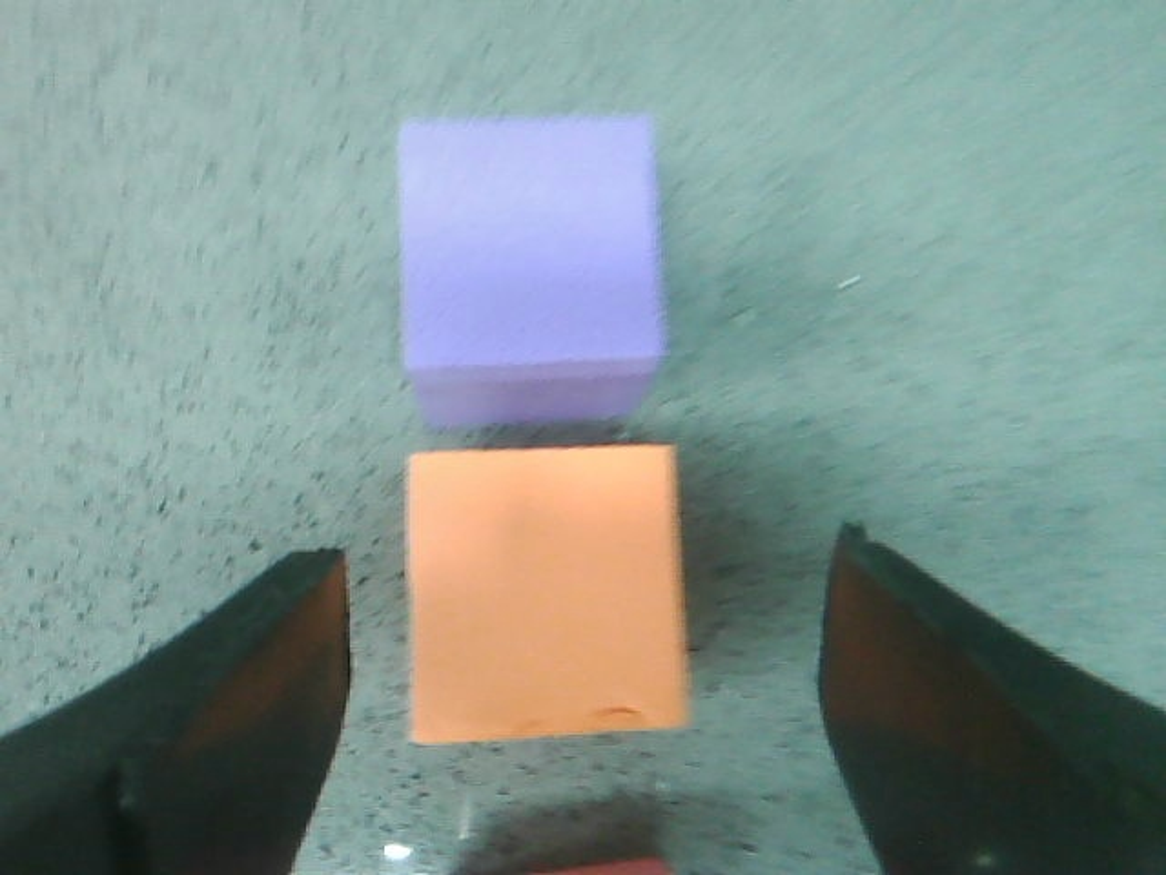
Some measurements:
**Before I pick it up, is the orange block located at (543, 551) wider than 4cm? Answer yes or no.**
yes

